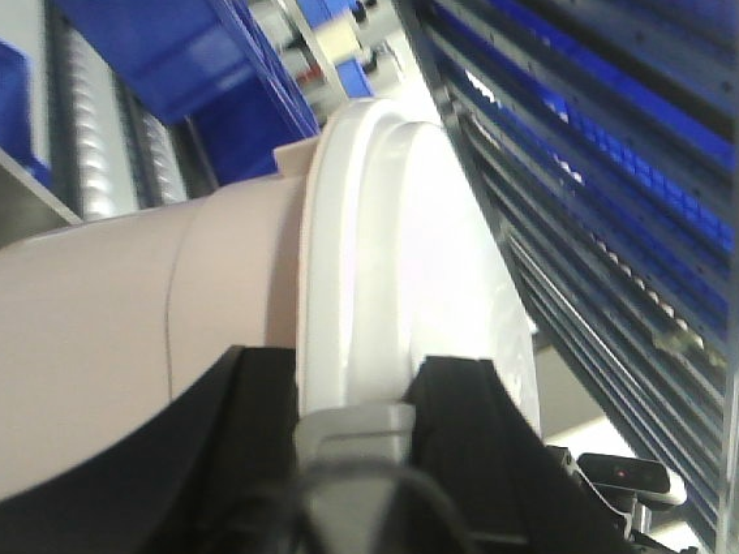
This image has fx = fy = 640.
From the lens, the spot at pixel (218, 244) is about thirteen centimetres away.
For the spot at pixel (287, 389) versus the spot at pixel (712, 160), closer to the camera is the spot at pixel (287, 389).
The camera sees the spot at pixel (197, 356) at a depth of twelve centimetres.
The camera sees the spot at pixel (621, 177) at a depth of ninety-seven centimetres.
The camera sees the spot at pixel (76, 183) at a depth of fifty-four centimetres.
